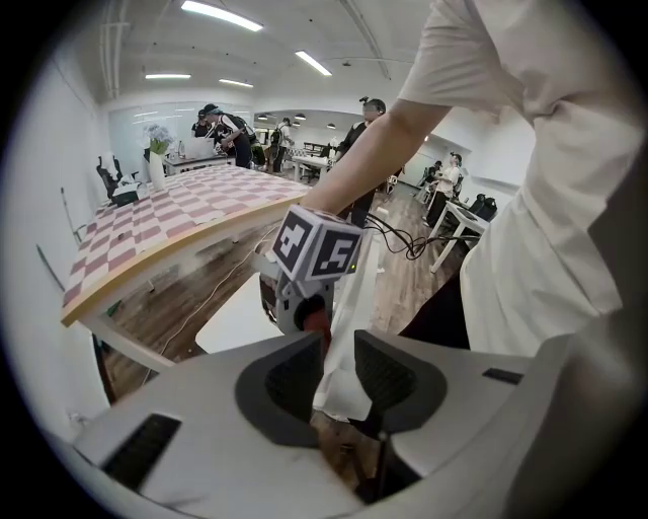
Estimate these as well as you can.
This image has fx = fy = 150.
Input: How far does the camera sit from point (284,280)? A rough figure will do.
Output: about 15 centimeters
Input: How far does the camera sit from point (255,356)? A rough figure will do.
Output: about 6 centimeters
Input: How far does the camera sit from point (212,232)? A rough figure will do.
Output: about 35 centimeters
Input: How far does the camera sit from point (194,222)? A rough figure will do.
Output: about 34 centimeters
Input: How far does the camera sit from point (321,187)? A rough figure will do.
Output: about 21 centimeters
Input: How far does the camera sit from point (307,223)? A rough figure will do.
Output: about 13 centimeters
